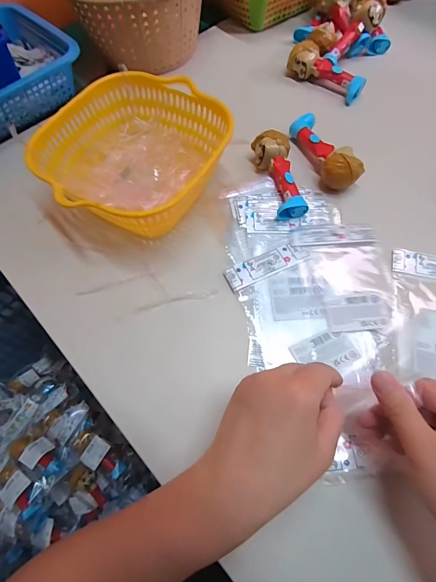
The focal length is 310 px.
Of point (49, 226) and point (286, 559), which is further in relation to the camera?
point (49, 226)

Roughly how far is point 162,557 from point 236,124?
2.035ft

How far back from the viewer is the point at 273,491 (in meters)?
0.19

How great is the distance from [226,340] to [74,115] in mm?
322

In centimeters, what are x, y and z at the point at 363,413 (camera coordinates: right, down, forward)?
(12.2, 10.2, 26.2)

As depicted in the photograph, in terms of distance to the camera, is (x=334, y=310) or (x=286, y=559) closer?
(x=286, y=559)

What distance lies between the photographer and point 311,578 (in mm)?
244

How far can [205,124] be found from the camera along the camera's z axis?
1.282 ft

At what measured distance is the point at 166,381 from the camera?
0.31 meters

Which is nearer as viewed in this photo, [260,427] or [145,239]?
[260,427]

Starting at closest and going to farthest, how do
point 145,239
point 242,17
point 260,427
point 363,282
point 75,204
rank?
1. point 260,427
2. point 75,204
3. point 363,282
4. point 145,239
5. point 242,17

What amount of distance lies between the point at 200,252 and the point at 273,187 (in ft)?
0.43

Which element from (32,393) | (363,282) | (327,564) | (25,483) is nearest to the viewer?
(327,564)

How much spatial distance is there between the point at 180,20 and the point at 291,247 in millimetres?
383

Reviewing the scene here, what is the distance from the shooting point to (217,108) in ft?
1.19

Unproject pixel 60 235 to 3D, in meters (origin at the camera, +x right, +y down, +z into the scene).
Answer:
(-0.194, -0.068, 0.384)

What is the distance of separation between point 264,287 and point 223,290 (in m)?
0.05

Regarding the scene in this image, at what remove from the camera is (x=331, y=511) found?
10.33 inches

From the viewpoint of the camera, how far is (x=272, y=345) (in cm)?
32.1

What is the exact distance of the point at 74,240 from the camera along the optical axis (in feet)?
1.25

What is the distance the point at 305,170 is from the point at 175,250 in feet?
0.66

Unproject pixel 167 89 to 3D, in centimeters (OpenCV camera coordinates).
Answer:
(-6.3, -25.0, 38.8)

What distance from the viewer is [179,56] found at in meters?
0.51
